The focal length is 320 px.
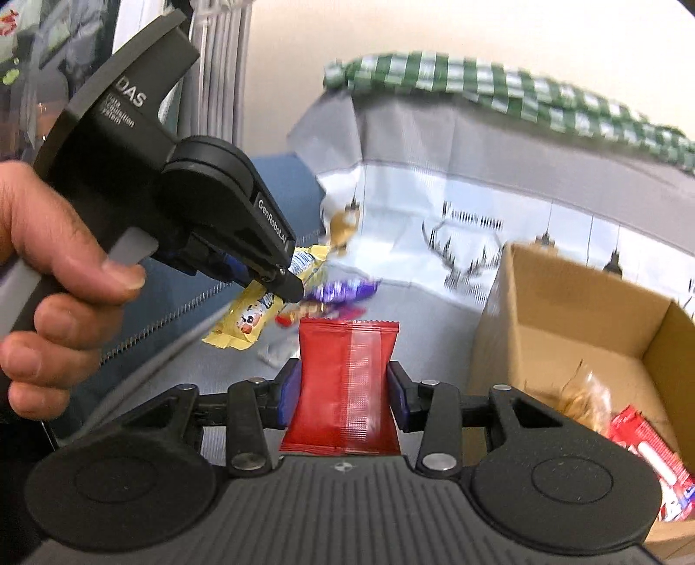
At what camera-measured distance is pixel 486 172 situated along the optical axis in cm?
56.1

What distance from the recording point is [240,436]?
0.066 metres

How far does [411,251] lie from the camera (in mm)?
627

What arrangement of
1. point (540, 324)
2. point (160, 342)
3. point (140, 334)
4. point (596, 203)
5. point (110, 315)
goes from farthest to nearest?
point (596, 203), point (540, 324), point (160, 342), point (140, 334), point (110, 315)

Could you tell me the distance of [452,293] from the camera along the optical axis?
0.495 meters

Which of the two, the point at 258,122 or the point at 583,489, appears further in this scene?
the point at 258,122

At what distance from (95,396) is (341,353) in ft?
0.843

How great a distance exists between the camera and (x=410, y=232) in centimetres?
62.4

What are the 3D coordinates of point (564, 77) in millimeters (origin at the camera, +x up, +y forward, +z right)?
(519, 515, 531)

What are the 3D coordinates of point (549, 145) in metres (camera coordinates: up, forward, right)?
(0.287, 0.495, 0.401)

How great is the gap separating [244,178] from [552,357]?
386 millimetres

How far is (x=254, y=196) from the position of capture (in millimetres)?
132

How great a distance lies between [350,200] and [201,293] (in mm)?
341

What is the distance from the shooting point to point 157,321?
0.296m

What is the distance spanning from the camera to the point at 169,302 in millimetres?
309

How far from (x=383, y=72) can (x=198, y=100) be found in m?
0.466

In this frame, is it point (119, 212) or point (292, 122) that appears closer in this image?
point (119, 212)

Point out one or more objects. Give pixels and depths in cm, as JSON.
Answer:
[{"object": "red snack packet", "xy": [348, 383], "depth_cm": 13.5}]
